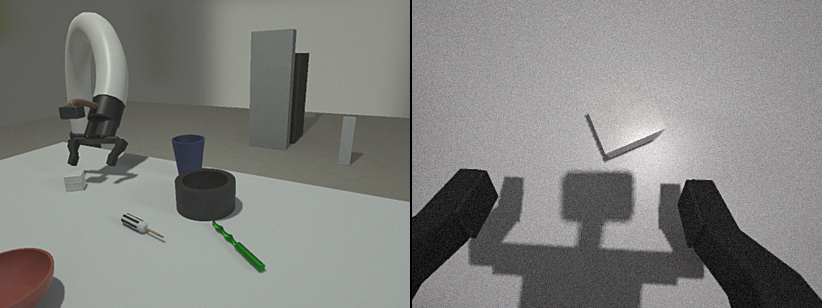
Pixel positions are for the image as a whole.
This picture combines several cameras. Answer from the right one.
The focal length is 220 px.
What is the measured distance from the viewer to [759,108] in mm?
131

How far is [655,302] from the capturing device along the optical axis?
0.12 m

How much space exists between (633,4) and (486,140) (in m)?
0.12

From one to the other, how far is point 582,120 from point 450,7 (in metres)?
0.11

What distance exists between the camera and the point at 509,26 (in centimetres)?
14.1

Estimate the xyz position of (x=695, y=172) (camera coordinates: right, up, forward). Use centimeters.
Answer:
(4.6, -1.1, 12.9)

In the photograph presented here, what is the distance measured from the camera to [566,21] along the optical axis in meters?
0.14

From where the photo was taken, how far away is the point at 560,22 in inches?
5.51

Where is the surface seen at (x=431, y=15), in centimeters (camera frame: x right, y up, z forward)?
(-11.9, 8.9, 14.3)

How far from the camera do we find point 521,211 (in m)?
0.13

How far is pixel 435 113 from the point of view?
138mm

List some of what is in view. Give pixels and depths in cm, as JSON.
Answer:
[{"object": "block", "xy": [624, 113], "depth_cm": 10.3}]

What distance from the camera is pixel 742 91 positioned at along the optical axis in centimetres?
13.2

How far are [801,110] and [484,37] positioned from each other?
7.79 inches

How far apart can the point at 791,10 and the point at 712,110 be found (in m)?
0.08
